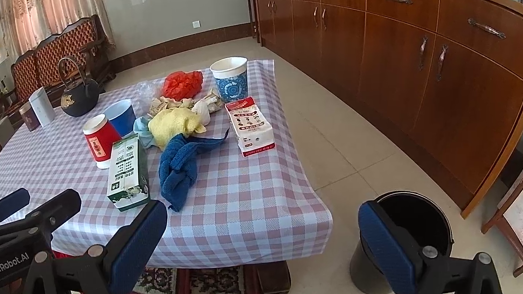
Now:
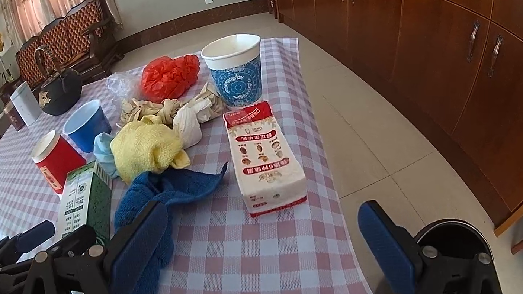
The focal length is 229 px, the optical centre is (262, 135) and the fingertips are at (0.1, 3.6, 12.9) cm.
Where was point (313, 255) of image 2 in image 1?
[279, 172]
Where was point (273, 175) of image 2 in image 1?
[256, 129]
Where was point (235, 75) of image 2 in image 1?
[232, 82]
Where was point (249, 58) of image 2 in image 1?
[241, 71]
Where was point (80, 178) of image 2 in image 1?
[127, 143]
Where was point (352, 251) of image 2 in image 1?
[307, 180]
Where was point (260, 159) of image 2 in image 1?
[248, 123]
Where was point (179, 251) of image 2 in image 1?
[200, 178]
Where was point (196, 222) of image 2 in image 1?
[210, 162]
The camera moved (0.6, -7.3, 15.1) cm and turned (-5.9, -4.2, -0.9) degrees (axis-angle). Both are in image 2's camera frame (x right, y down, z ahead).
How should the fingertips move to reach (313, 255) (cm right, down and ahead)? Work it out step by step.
Match in image 1: (279, 172)
Lens distortion: too large to triangulate
Estimated depth ~ 15.4 cm
Right of the camera ~ 3.9 cm
Down from the camera ~ 9.1 cm
Offset = (right, down, depth) - fingertips = (3.9, 9.1, 15.4) - (0.1, 3.6, 12.9) = (3.8, 5.5, 2.5) cm
Would the fingertips close on that exact spot? no
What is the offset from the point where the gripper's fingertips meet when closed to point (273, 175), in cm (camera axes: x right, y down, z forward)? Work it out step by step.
Match in image 1: (256, 129)
Lens distortion: small
Corrected for the turn = (256, 129) rotated by (5.9, 4.2, 0.9) degrees = (273, 105)
Shift in y = 105 - 175 = -70 px
Pixels from centre = 105 - 135 = -30 px
Depth = (focal length * move down - pixels from centre * move ahead) / shift = (229 * (-7.3) - (-30) * 15.1) / (-70) = (-1671.7 - (-453)) / (-70) = -1218.7 / (-70) = 17.4 cm
Right of the camera = (x - centre x) * depth / focal length = (273 - 262) * 17.4 / 229 = 0.8 cm
Down from the camera = (y - centre y) * depth / focal length = (175 - 135) * 17.4 / 229 = 3.0 cm
Offset = (right, down, depth) - fingertips = (0.8, 3.0, 17.4) - (0.1, 3.6, 12.9) = (0.7, -0.6, 4.5) cm
Would the fingertips close on that exact spot? no
